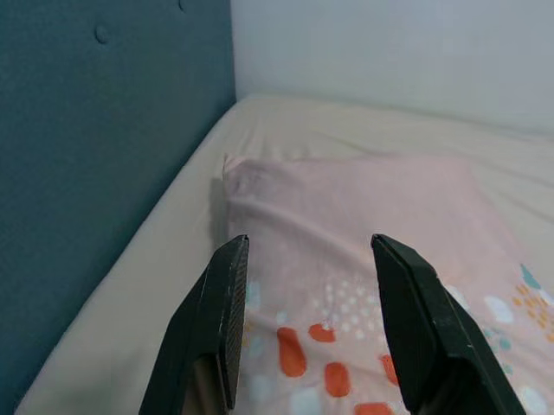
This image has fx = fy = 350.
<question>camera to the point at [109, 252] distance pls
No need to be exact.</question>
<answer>536 mm</answer>
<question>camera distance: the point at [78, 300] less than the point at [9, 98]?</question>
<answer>No</answer>
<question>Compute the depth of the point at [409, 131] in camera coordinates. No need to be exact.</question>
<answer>821 mm</answer>
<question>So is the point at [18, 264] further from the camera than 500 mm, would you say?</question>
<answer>No</answer>
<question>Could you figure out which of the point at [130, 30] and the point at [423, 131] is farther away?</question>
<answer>The point at [423, 131]</answer>
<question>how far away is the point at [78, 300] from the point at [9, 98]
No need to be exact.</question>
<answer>279 mm</answer>
